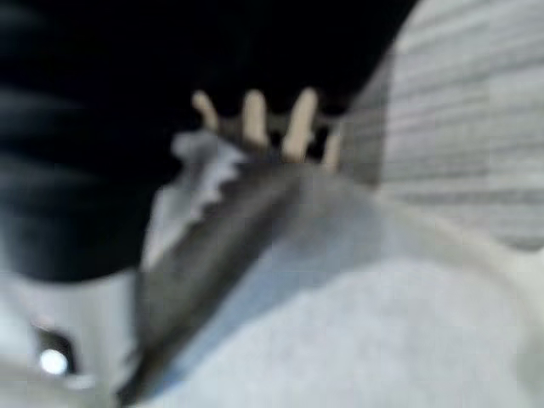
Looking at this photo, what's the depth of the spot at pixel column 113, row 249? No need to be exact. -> approx. 12 centimetres
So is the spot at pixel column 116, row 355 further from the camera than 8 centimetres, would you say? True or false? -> true
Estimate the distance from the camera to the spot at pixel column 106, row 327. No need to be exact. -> approx. 14 centimetres
